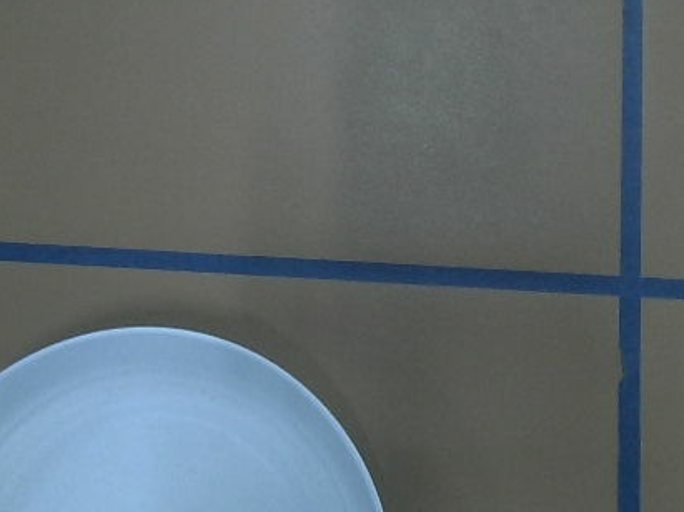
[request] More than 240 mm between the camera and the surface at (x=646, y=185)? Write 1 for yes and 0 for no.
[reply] 1
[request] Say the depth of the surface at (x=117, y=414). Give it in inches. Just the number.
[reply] 14.6
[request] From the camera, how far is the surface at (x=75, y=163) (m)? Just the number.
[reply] 0.414
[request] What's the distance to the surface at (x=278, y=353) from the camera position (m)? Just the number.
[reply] 0.379
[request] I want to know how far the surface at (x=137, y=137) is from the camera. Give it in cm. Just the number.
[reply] 41.5
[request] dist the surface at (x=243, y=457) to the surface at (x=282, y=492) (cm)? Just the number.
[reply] 2.5
